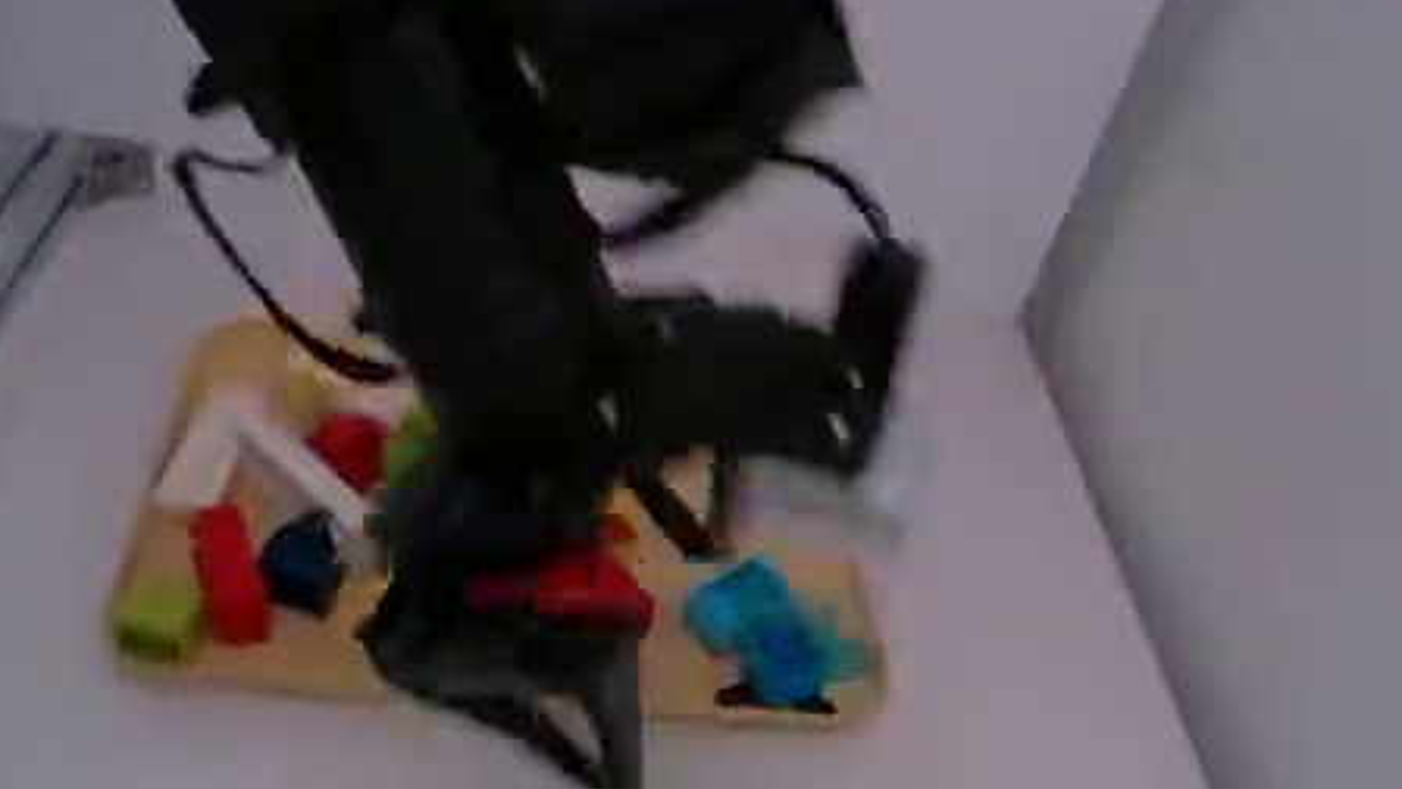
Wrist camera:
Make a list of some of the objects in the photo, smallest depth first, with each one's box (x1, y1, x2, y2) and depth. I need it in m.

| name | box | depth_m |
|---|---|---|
| green block | [113, 582, 203, 664] | 0.537 |
| red block | [191, 504, 272, 645] | 0.554 |
| blue toy | [260, 510, 344, 617] | 0.571 |
| white block | [150, 391, 257, 513] | 0.625 |

